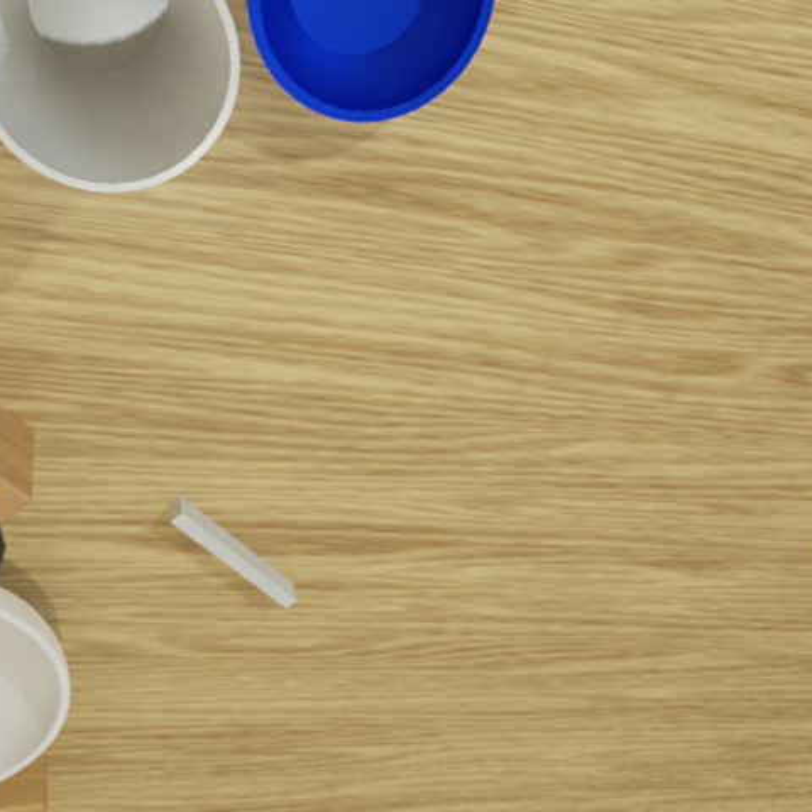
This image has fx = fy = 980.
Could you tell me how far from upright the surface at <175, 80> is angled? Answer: approx. 8 deg
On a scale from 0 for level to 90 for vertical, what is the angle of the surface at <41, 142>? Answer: approx. 82 deg
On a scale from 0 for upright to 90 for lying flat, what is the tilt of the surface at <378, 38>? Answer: approx. 89 deg
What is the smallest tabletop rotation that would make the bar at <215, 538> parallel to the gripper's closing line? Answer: approx. 52 deg
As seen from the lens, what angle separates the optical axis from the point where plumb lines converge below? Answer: approx. 39 deg
